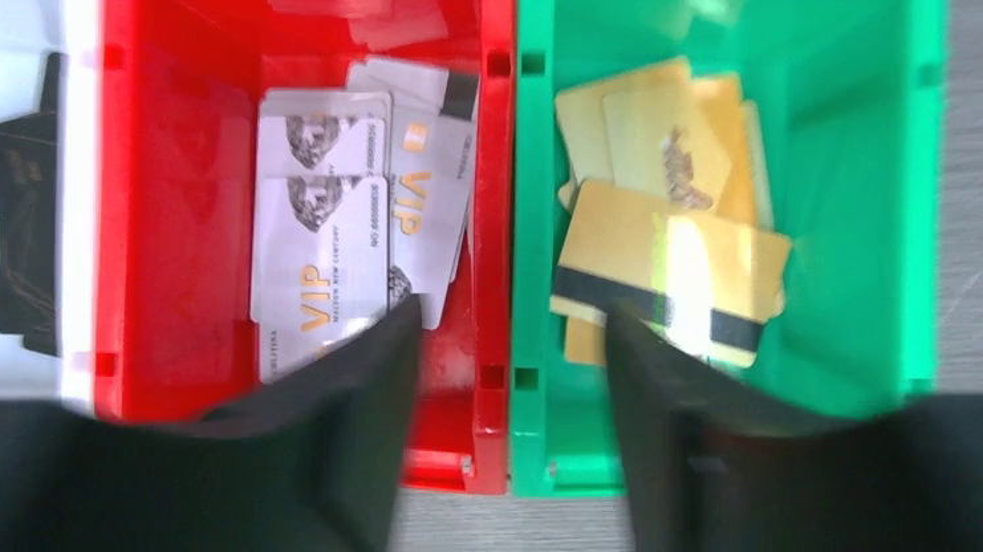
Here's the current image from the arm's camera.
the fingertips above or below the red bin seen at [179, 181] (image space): below
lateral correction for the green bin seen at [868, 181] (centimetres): 11.3 right
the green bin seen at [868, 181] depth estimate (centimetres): 18.0
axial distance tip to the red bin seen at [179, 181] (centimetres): 5.5
